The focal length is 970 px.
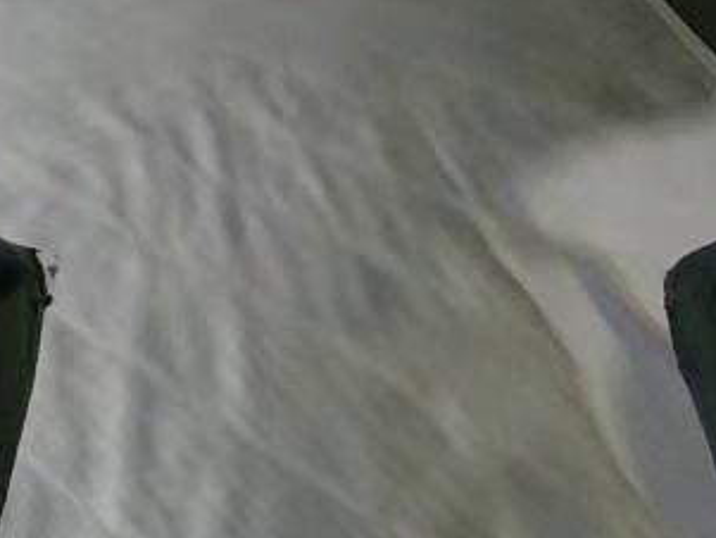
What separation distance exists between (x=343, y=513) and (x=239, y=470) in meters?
0.067

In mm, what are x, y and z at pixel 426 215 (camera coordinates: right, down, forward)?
(54, -43, 778)

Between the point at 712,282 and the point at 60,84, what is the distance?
2.872ft

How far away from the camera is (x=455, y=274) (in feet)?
2.388

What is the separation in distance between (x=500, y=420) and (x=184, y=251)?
26.3 centimetres

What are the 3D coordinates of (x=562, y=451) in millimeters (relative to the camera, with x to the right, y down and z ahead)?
(124, 111, 614)

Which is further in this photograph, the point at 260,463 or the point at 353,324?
the point at 353,324

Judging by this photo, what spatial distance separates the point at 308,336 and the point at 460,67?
0.403 meters

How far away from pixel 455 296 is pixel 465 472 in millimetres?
154

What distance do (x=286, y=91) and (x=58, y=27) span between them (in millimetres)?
272

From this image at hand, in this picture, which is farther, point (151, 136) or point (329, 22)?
point (329, 22)

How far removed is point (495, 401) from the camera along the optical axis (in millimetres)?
638

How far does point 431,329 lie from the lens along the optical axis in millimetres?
682

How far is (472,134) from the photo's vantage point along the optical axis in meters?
0.871

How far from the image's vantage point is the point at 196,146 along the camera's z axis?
83.0 centimetres

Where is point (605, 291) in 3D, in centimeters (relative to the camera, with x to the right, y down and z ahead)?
(14.4, 1.3, 58.4)

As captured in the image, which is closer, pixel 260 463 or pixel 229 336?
pixel 260 463

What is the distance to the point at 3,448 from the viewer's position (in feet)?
0.308

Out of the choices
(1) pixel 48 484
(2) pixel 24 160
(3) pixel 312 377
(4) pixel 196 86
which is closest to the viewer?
(1) pixel 48 484

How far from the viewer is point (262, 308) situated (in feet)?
2.250

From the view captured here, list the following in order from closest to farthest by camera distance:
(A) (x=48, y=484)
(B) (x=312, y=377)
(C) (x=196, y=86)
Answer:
(A) (x=48, y=484) < (B) (x=312, y=377) < (C) (x=196, y=86)

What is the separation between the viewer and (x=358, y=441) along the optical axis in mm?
603

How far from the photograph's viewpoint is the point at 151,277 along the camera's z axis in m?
0.701
